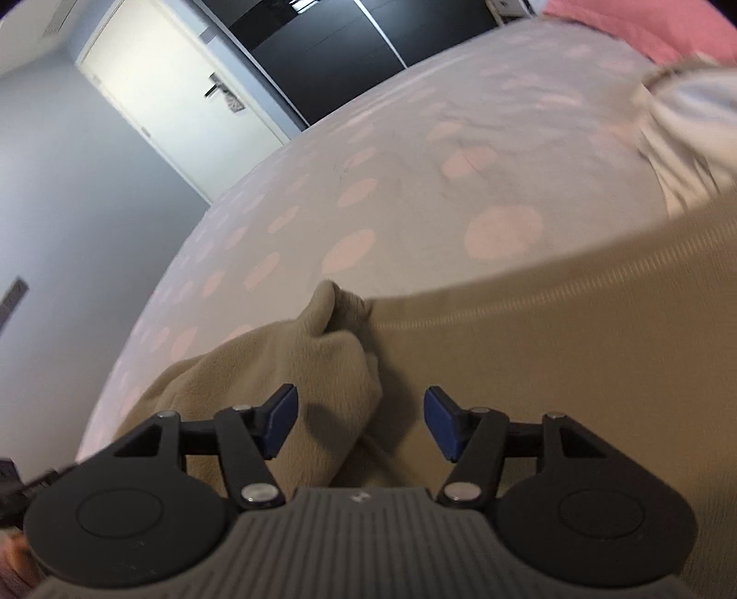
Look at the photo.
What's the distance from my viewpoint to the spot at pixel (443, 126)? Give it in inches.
19.0 in

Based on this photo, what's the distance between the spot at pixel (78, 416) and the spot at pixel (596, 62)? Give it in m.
2.167 m

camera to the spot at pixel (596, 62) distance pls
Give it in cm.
36.7 cm

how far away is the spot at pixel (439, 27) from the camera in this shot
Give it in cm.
150.7 cm

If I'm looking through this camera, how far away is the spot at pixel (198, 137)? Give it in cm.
210.1 cm

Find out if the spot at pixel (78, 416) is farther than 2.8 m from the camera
nope

